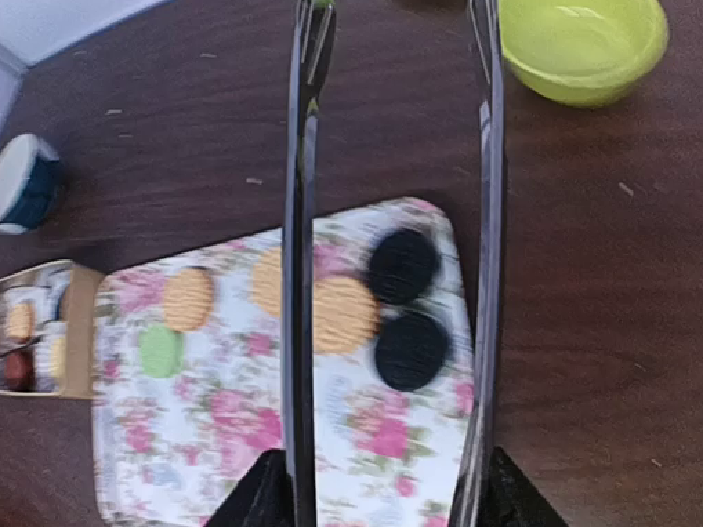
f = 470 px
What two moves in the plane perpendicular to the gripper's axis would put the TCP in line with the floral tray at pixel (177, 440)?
148 millimeters to the left, 181 millimeters down
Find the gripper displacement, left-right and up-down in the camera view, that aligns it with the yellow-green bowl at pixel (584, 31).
144 millimeters to the right, 93 millimeters up
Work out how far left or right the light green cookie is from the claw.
168 millimeters to the left
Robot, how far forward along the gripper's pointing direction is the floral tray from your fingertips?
145 millimeters
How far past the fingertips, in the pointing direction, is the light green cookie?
199 millimeters
